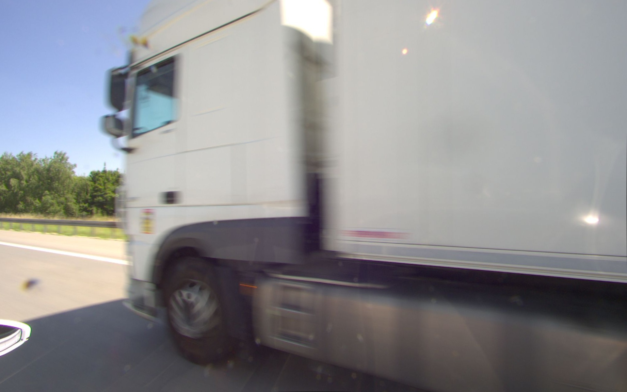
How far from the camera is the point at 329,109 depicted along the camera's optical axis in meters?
2.24

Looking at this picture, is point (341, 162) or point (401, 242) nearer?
point (401, 242)

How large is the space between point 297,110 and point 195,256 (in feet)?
5.20

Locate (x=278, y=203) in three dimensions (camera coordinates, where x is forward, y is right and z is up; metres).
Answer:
(2.44, -0.27, -0.01)

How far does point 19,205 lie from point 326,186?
81915 millimetres

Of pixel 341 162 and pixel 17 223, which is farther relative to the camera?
pixel 17 223

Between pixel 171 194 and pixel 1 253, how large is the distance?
37.5 feet

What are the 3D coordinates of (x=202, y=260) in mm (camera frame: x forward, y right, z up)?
(2873, -996, -507)

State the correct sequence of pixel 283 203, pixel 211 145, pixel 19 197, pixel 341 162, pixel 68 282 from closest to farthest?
1. pixel 341 162
2. pixel 283 203
3. pixel 211 145
4. pixel 68 282
5. pixel 19 197

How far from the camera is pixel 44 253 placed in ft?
33.7

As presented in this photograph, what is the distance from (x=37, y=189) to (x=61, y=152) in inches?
275

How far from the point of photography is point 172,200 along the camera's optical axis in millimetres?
3060

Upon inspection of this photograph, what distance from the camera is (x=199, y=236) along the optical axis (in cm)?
292

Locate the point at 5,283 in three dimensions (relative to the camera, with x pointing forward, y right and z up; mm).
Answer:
(6171, -5946, -1514)

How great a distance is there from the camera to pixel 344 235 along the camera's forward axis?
82.4 inches

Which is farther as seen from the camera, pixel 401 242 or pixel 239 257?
pixel 239 257

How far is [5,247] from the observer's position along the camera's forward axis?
11.6 meters

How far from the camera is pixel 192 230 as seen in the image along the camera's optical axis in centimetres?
298

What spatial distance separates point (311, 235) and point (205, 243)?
1148 mm

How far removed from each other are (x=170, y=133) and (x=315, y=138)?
1707mm

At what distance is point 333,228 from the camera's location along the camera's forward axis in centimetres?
213

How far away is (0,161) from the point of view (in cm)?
7145

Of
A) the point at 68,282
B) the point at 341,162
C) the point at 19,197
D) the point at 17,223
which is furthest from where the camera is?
the point at 19,197
